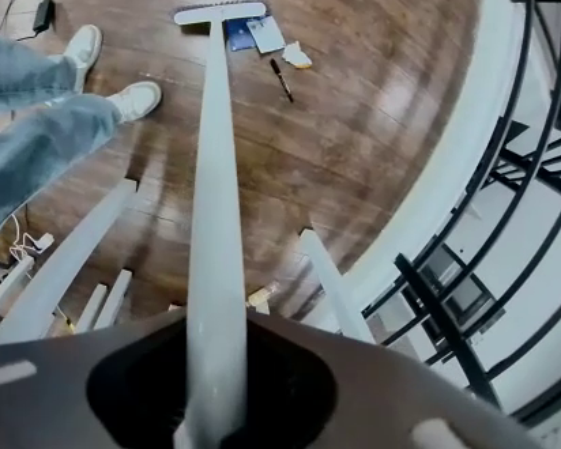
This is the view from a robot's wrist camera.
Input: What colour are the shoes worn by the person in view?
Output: The shoes are white.
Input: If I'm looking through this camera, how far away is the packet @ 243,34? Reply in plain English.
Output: Estimated at 427mm.
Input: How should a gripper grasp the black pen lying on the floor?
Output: Across its narrow body
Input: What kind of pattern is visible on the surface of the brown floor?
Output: The floor has a wood-grain pattern.
